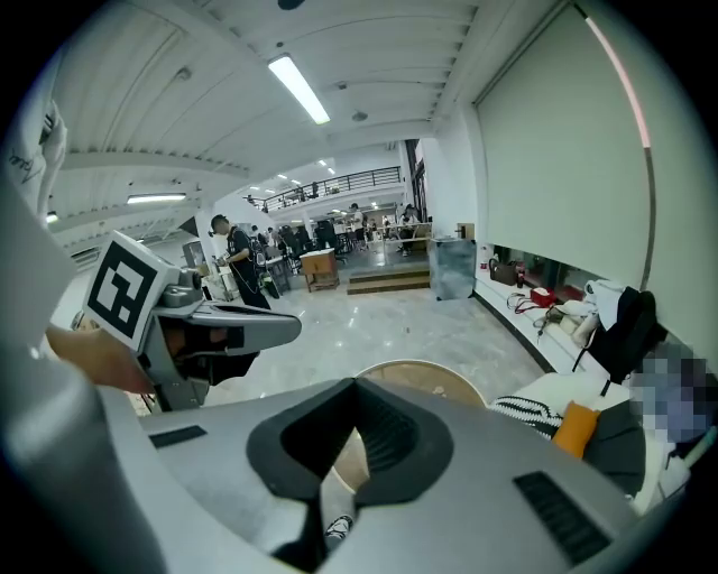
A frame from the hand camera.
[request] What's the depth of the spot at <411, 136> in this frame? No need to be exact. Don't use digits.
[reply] Two hundred thirty-four centimetres
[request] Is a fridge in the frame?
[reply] No
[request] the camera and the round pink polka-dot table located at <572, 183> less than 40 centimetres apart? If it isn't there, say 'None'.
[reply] None
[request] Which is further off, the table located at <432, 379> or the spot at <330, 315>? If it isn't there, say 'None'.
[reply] The spot at <330, 315>
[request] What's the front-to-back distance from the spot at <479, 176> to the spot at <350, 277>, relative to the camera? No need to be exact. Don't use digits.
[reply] One hundred sixty-three centimetres
